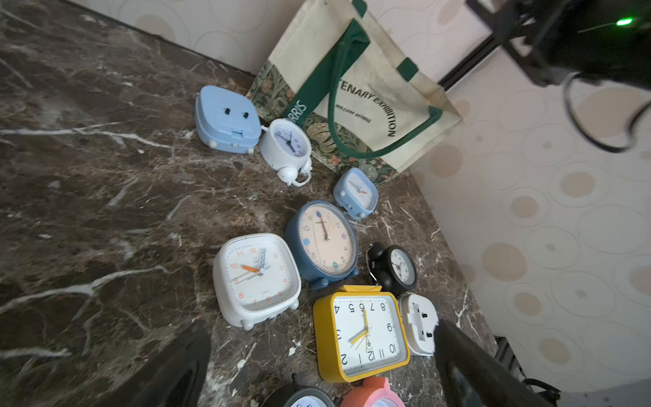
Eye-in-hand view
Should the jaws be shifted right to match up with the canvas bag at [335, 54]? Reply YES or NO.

YES.

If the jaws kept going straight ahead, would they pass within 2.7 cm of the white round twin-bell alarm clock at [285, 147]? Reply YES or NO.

NO.

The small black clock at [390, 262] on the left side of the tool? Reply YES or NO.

NO.

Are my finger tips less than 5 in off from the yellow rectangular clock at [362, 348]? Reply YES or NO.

NO.

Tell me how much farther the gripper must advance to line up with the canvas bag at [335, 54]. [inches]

About 12.6 in.

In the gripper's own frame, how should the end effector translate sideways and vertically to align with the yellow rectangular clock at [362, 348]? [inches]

Right by 2.2 in, down by 8.7 in.

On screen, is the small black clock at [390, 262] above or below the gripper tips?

Above.

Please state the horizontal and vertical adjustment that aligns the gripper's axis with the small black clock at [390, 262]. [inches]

Right by 4.8 in, down by 7.3 in.

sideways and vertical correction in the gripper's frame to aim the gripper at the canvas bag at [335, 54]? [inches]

Right by 0.8 in, up by 4.7 in.

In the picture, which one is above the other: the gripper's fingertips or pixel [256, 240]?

Pixel [256, 240].

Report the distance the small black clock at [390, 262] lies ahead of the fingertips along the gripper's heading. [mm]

About 260 mm.

